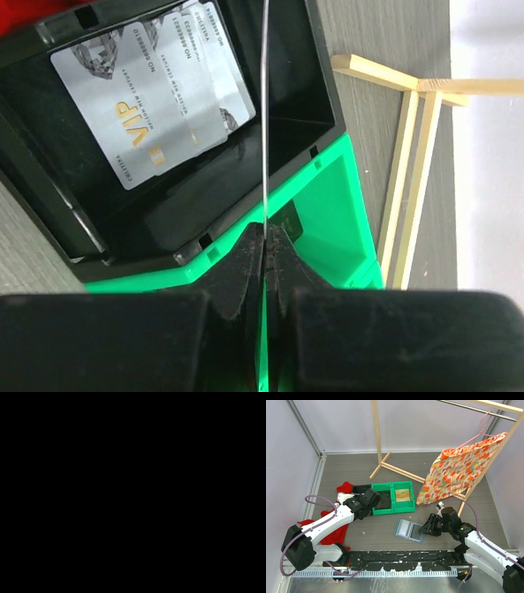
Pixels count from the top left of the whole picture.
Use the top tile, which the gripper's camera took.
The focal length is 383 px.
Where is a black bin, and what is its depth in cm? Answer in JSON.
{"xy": [9, 153], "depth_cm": 16.4}
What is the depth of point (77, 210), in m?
0.178
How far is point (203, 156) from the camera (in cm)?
25.7
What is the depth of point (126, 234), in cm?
21.1
